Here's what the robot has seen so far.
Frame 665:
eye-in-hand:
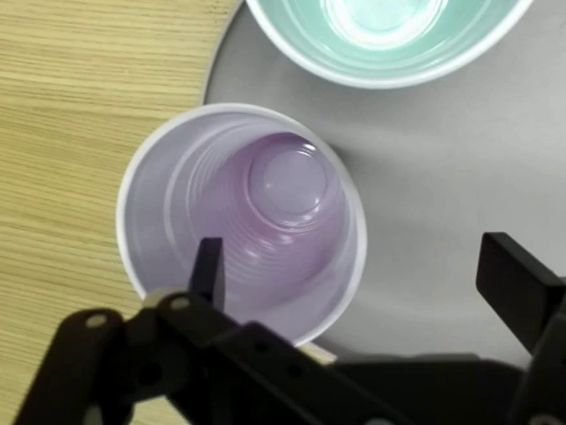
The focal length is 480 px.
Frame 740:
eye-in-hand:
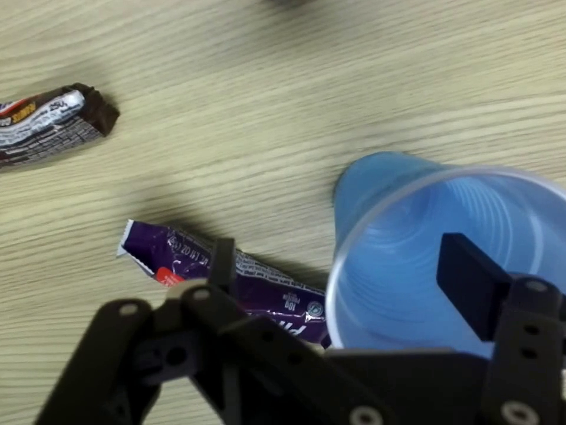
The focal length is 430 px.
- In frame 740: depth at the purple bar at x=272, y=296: 9.8 inches.
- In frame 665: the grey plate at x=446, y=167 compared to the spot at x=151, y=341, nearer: The spot at x=151, y=341.
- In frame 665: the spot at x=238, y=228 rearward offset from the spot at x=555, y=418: 7.8 inches.
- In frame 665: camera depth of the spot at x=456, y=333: 11.2 inches.
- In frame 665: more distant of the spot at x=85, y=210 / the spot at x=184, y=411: The spot at x=85, y=210.
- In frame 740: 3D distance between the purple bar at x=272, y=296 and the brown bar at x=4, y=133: 6.7 inches.
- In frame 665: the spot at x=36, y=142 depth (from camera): 12.3 inches.
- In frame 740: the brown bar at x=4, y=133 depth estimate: 8.8 inches.
